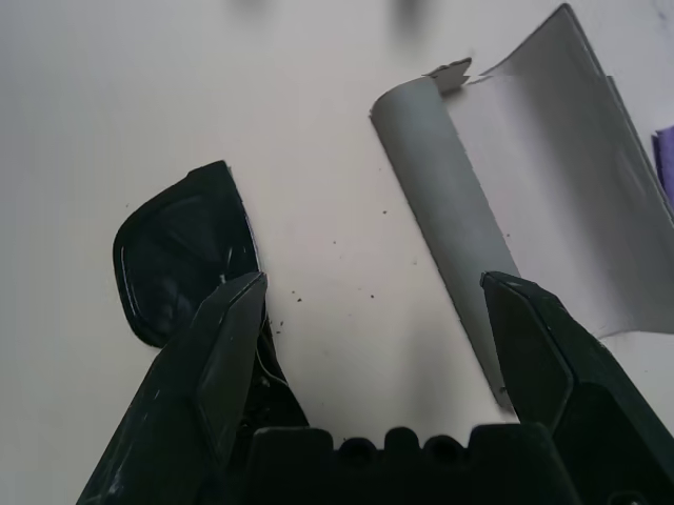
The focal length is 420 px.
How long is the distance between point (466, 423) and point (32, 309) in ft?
0.60

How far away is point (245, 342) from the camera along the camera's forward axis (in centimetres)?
10.7

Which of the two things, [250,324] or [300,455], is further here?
[250,324]

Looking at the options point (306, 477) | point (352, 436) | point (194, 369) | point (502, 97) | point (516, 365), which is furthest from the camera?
point (502, 97)

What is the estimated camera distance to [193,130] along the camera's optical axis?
172 millimetres

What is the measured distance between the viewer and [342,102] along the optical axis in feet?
0.64

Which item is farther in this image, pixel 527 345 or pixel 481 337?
pixel 481 337

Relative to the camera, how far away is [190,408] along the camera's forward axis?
0.246 feet

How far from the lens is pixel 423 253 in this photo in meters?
0.20

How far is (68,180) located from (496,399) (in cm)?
20.5

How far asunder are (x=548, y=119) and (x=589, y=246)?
0.231ft

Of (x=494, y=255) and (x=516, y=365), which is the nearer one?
(x=516, y=365)

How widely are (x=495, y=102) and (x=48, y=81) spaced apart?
207 millimetres

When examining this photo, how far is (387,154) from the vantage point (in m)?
0.20

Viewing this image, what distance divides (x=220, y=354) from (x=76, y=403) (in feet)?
0.31

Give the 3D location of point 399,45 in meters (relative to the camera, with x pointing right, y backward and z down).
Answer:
(0.034, -0.210, -0.106)

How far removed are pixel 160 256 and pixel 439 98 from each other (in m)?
0.13

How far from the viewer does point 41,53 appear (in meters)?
0.16

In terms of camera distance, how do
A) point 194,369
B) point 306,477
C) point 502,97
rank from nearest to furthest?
point 306,477, point 194,369, point 502,97

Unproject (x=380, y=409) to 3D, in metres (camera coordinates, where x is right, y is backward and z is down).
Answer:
(0.021, -0.179, 0.067)

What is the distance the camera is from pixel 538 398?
9.2 centimetres

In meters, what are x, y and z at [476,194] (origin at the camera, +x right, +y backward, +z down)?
(0.062, -0.178, -0.026)

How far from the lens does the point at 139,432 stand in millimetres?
69
